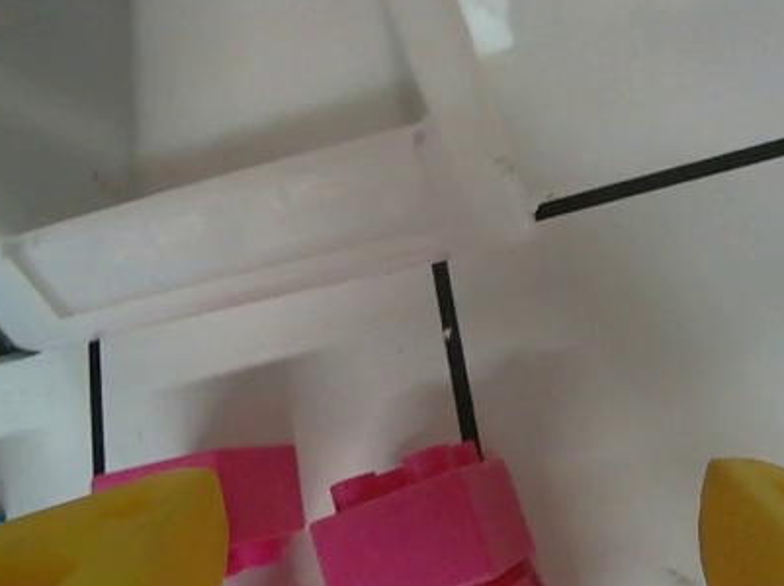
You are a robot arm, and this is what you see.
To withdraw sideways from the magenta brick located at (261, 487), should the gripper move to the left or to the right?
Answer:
right
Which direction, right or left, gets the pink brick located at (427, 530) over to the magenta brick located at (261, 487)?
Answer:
left
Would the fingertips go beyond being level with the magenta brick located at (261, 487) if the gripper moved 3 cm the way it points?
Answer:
no
